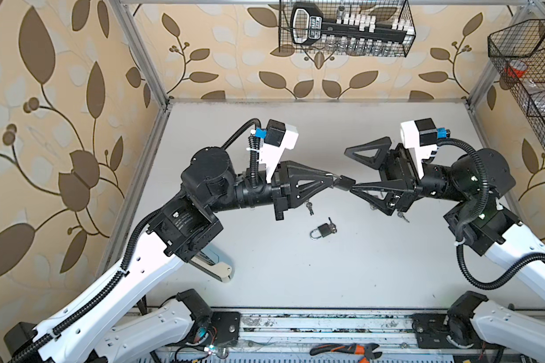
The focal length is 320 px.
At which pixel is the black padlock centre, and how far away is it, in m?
(326, 229), 0.906 m
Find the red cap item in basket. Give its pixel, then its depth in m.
(515, 67), 0.878 m
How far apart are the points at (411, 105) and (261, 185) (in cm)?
90.4
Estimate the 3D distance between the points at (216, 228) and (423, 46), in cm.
90.5
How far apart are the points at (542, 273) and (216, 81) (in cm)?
106.1
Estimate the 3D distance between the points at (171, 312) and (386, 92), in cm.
98.3
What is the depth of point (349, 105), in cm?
122.4
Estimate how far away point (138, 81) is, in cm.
113.2
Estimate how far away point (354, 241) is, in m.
0.895
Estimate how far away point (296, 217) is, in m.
0.948
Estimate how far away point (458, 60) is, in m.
1.119
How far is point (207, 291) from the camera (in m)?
0.826
